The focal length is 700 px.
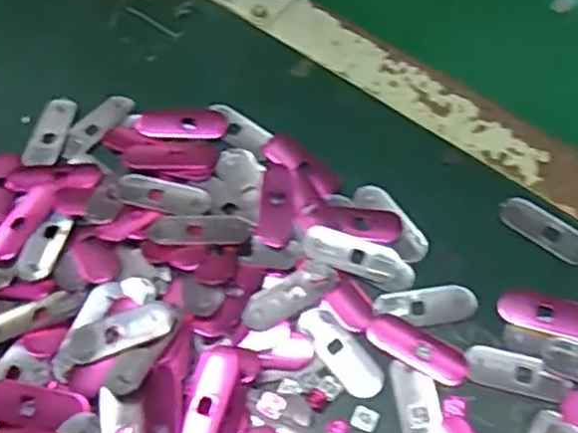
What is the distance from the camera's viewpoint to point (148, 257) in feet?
1.164

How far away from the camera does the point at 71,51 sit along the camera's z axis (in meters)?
0.452

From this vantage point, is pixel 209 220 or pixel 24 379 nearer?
pixel 24 379

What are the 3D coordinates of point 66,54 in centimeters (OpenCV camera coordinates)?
(-13.7, -10.0, 45.1)

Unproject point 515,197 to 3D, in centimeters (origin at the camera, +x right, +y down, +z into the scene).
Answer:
(12.2, -1.0, 36.9)

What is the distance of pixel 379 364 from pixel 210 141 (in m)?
0.160

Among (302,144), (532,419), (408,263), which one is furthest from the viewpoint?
(302,144)

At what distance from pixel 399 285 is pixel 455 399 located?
6.3 cm

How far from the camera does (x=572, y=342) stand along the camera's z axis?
0.325 m

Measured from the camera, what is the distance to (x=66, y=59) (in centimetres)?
44.9

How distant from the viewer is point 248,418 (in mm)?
316

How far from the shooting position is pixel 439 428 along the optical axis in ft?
1.021

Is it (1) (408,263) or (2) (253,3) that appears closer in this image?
(1) (408,263)

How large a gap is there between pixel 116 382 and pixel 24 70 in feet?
0.741

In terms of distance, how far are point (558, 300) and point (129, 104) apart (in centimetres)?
26.4

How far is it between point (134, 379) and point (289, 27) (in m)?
0.243

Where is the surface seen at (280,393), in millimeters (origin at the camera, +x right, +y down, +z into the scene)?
(-3, 82, 322)

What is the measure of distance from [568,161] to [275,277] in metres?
0.175

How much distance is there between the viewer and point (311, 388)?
0.326 meters

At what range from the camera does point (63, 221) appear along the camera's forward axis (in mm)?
370

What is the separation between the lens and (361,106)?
414 millimetres

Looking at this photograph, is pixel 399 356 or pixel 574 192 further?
pixel 574 192

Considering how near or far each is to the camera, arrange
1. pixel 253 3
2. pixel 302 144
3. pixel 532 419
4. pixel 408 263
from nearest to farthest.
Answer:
1. pixel 532 419
2. pixel 408 263
3. pixel 302 144
4. pixel 253 3
